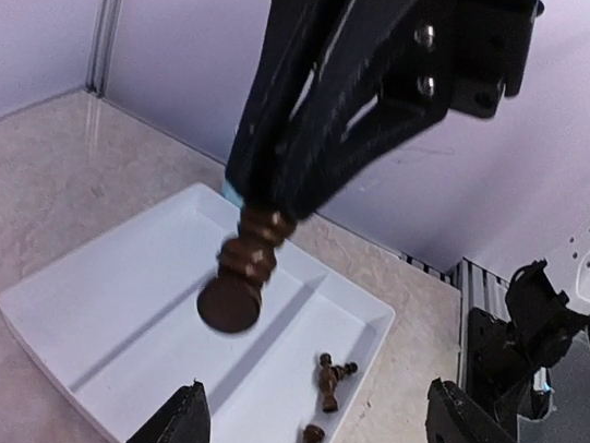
Comparing how far the spot at pixel (519, 126) and the spot at pixel (184, 324) are from the camera, the farther is the spot at pixel (519, 126).
From where the picture was taken, the spot at pixel (56, 358) is about 26 cm away.
The estimated depth of the spot at pixel (85, 295) from the camera is 31 cm.
The spot at pixel (347, 104) is at a depth of 9 cm.
The vector from the spot at pixel (56, 358) to the spot at pixel (184, 324) has a length of 12 cm.
The distance separating the spot at pixel (363, 187) and the spot at pixel (347, 104) is roughly 50 cm.
From where the picture was taken, the spot at pixel (363, 187) is about 58 cm away.
The spot at pixel (573, 383) and the spot at pixel (519, 126) are 38 cm apart.
